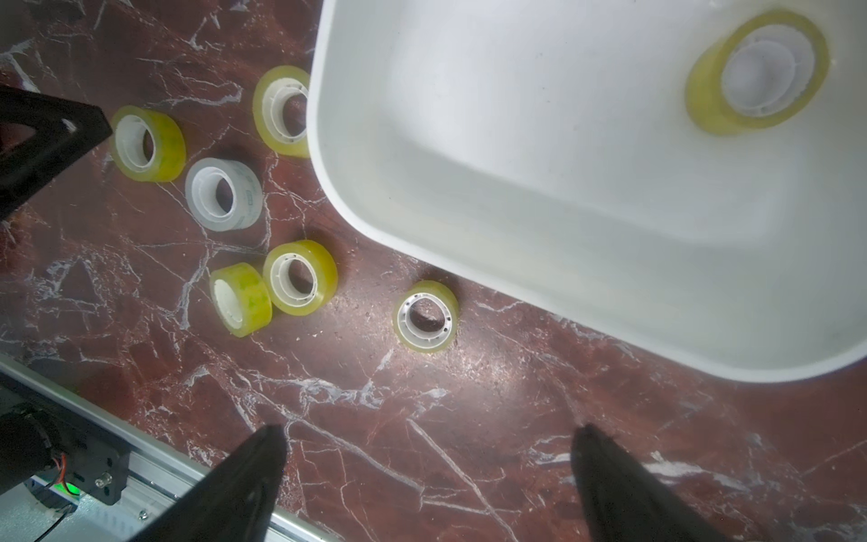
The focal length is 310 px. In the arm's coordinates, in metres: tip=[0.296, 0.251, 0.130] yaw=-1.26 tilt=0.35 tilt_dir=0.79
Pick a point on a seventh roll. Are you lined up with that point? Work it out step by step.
Seventh roll: pixel (757, 70)
Going straight down, the gripper lands at: (455, 324)
Gap right in the image ≈ 0.147 m
Gap up in the image ≈ 0.131 m
Image right, in the arm's axes = (cos(yaw), sin(yaw)) = (cos(-1.26), sin(-1.26)) = (0.306, -0.952)
Image up, in the arm's axes = (-sin(yaw), cos(yaw)) = (0.952, 0.306)
Move = gap right × image right + gap up × image up = 0.147 × (0.306, -0.952) + 0.131 × (0.952, 0.306) = (0.170, -0.100) m
Target = tip + move = (0.296, 0.251) + (0.170, -0.100) = (0.466, 0.151) m
Length of the move = √(0.170² + (-0.100)²) = 0.197 m
Lined up (within 0.02 m)? 0.197 ≥ 0.02, so no
